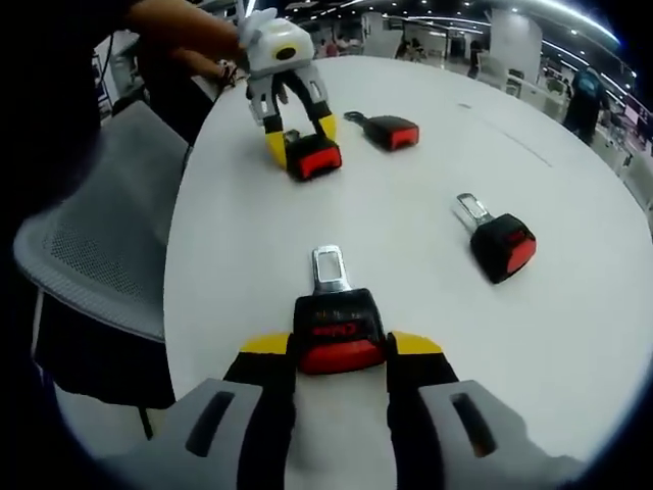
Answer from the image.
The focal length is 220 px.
### Compared with the point at x=399, y=198, is the point at x=210, y=395 farther from the camera?
A: No
B: Yes
A: No

### Can you tell me whether the point at x=266, y=68 or the point at x=500, y=224 is closer to the camera?
A: the point at x=266, y=68
B: the point at x=500, y=224
B: the point at x=500, y=224

### Which is nearer in depth, the point at x=475, y=314 or the point at x=312, y=208?
A: the point at x=475, y=314
B: the point at x=312, y=208
A: the point at x=475, y=314

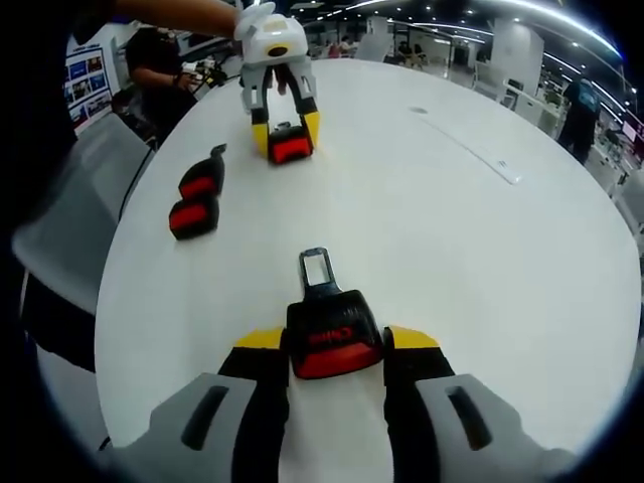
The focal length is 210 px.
### Compared with the point at x=158, y=298, is the point at x=339, y=133 farther from the camera?
A: No
B: Yes
B: Yes

### Can you tell me whether the point at x=267, y=332 or the point at x=310, y=230 is closer to the camera?
A: the point at x=267, y=332
B: the point at x=310, y=230
A: the point at x=267, y=332

### Which is nearer in depth, the point at x=505, y=226 or the point at x=453, y=274?
A: the point at x=453, y=274
B: the point at x=505, y=226
A: the point at x=453, y=274

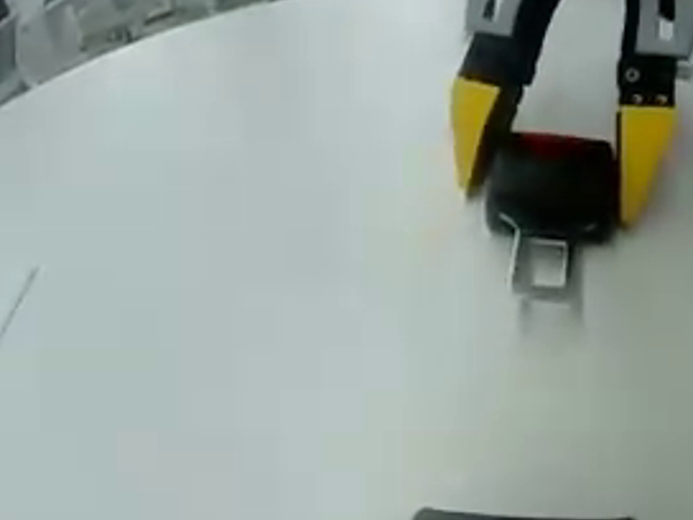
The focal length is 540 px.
### Compared with the point at x=276, y=511, is the point at x=205, y=370 farther from the camera?
A: No
B: Yes
B: Yes

### Can you tell me whether the point at x=620, y=498 or the point at x=406, y=110 is closer to the camera?
A: the point at x=406, y=110
B: the point at x=620, y=498
B: the point at x=620, y=498

### Which is nearer in depth, the point at x=189, y=455 or the point at x=230, y=59?
A: the point at x=230, y=59
B: the point at x=189, y=455
B: the point at x=189, y=455

